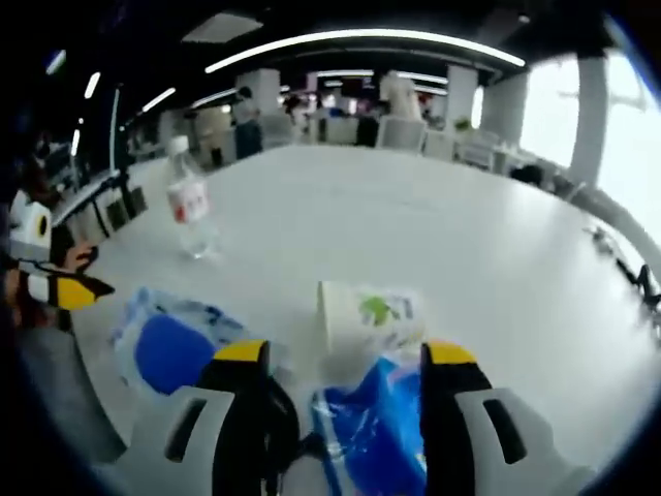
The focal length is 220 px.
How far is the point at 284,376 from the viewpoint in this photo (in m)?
0.157

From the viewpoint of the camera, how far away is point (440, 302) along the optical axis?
22.6cm

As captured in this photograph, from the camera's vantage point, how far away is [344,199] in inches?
17.56

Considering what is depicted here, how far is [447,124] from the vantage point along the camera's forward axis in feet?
13.456

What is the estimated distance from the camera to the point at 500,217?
41.6 cm

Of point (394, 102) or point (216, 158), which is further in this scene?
point (216, 158)

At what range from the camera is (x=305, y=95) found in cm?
269.5

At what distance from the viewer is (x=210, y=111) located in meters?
3.448

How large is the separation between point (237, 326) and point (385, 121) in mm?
2383

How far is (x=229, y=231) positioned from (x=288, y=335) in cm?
23.4

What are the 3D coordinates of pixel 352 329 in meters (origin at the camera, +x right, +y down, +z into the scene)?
(0.007, 0.055, 0.142)

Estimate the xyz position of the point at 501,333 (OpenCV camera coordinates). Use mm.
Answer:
(176, 94, 182)

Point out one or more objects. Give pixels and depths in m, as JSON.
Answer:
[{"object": "cup", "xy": [362, 315], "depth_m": 0.146}, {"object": "blue wrapper", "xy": [372, 434], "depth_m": 0.105}]

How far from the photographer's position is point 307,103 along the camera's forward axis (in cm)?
277.9

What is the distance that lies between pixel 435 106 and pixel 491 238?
5.279m

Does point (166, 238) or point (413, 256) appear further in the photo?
point (166, 238)

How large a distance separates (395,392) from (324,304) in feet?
0.262
